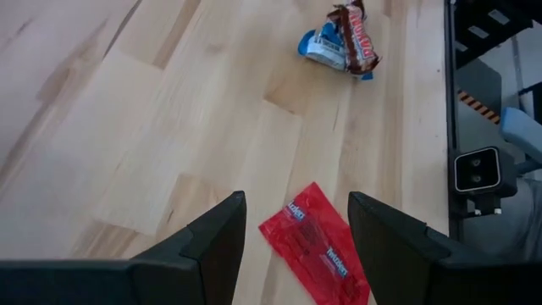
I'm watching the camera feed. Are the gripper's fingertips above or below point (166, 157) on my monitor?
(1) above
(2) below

2

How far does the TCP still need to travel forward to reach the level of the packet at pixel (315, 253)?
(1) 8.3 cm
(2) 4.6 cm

1

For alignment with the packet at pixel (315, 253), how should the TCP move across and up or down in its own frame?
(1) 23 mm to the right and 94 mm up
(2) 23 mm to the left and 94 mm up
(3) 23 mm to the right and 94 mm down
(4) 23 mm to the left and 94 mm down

3

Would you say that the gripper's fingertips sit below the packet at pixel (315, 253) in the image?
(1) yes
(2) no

2

